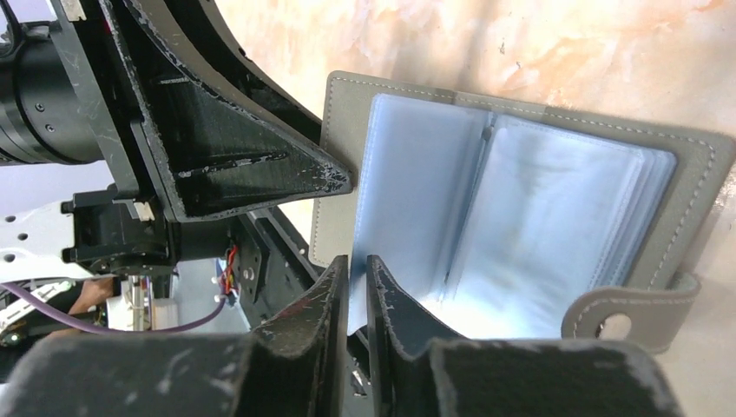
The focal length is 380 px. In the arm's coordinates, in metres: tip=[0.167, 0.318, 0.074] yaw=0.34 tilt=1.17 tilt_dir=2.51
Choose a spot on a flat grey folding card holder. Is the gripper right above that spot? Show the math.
Flat grey folding card holder: pixel (343, 148)
Going straight down, the gripper lands at: (458, 252)
Gap right in the image ≈ -0.018 m
Gap up in the image ≈ 0.048 m
Image right, in the arm's axes = (cos(yaw), sin(yaw)) = (cos(0.34), sin(0.34)) = (0.943, 0.333)
Image up, in the arm's axes = (-sin(yaw), cos(yaw)) = (-0.333, 0.943)
Move = gap right × image right + gap up × image up = -0.018 × (0.943, 0.333) + 0.048 × (-0.333, 0.943) = (-0.033, 0.039) m
Target = tip + move = (0.167, 0.318) + (-0.033, 0.039) = (0.134, 0.357) m
Length of the move = √((-0.033)² + 0.039²) = 0.051 m
Lined up (within 0.02 m)? 0.051 ≥ 0.02, so no
